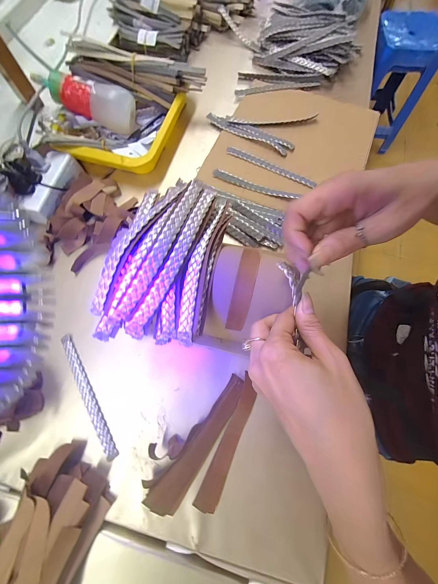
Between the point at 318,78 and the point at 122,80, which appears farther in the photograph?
the point at 318,78

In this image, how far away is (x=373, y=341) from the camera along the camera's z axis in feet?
1.17

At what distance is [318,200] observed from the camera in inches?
6.73

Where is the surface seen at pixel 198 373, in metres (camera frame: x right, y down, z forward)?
(-0.028, 0.111, 0.313)

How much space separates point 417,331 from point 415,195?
0.779 ft

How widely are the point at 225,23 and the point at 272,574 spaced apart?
952mm

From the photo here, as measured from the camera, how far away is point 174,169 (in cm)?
48.1

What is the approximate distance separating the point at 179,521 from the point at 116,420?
133 millimetres

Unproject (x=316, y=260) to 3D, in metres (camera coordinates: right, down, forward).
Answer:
(0.075, -0.024, 0.176)

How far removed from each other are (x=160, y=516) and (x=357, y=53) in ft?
2.85

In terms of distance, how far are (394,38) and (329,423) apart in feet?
5.12

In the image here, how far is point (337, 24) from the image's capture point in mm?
436

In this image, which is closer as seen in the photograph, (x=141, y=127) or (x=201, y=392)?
(x=201, y=392)

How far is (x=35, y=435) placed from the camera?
0.950 ft

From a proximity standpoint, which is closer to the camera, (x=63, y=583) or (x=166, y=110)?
(x=63, y=583)

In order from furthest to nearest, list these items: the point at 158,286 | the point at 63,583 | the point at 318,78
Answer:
the point at 318,78, the point at 63,583, the point at 158,286

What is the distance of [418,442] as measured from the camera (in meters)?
0.32

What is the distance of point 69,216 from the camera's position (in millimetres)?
356

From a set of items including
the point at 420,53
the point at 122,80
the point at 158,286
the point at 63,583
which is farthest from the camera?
the point at 420,53

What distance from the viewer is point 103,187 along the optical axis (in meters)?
0.38

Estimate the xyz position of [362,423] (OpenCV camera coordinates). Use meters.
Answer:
(0.085, 0.079, 0.136)

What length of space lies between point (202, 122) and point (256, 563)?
0.66 m

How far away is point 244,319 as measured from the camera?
247mm
